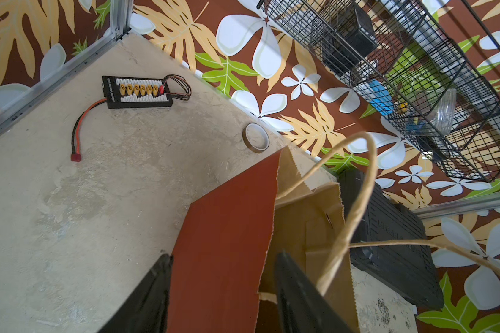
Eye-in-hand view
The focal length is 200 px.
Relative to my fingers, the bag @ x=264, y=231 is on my right.
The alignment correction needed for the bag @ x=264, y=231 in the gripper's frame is 31 mm right and 46 mm down.
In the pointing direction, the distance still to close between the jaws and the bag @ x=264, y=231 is 61 mm.
